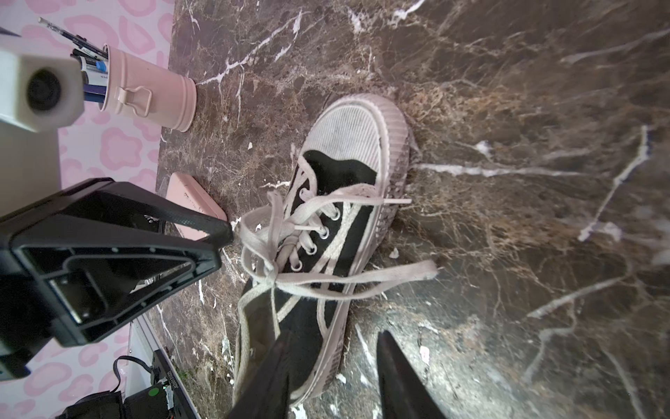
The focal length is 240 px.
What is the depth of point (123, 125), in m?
0.538
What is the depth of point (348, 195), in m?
0.157
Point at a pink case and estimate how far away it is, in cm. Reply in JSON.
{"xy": [187, 194], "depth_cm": 35.8}
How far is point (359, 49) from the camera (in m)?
0.208
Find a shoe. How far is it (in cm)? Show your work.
Location: (305, 256)
Endpoints: (333, 378), (343, 97)
Size in the image = √((343 − 333)² + (378 − 97)²) = 281 px
Real size ≈ 21.5 cm
Depth = focal length × real size / size in the image = 240 × 21.5 / 281 = 18.4 cm
